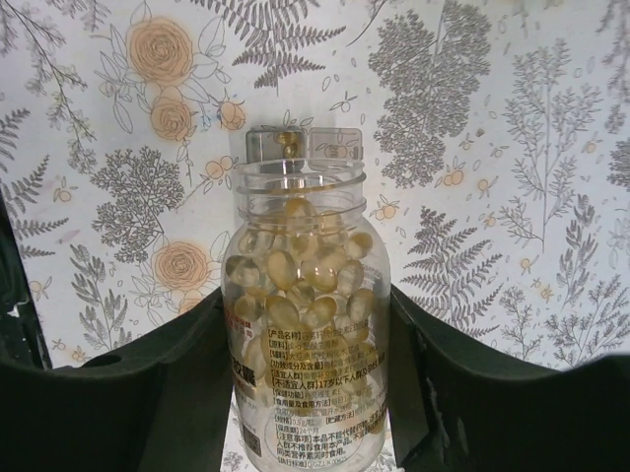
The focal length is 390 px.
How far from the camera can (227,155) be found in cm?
27.0

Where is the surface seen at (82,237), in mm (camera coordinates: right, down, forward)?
(-165, 1, 272)

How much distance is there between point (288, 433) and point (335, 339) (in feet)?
0.101

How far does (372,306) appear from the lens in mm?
105

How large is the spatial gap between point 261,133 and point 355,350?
198mm

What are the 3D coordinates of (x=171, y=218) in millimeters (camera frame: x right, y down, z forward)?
(-103, -13, 278)

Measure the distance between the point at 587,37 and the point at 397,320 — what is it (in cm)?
30.2

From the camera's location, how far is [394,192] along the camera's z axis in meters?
0.299

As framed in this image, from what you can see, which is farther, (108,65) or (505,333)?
(505,333)

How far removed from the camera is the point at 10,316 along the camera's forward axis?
11.19 inches

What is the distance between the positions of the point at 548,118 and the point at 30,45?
0.361 metres

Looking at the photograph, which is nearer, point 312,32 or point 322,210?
point 322,210

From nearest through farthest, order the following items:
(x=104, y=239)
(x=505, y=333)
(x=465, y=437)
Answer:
(x=465, y=437) → (x=104, y=239) → (x=505, y=333)

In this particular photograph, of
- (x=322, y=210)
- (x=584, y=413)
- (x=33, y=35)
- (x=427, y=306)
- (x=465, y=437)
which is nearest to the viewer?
(x=584, y=413)

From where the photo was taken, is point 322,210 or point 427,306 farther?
point 427,306

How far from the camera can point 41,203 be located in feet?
0.855

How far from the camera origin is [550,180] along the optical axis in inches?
12.50

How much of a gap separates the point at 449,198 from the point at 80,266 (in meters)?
0.283

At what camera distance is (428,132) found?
28.8cm

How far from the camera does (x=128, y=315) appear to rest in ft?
0.970

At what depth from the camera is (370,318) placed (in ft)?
0.343

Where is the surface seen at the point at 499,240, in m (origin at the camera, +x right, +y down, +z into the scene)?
(0.157, 0.004, 0.328)

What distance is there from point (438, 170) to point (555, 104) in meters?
0.105
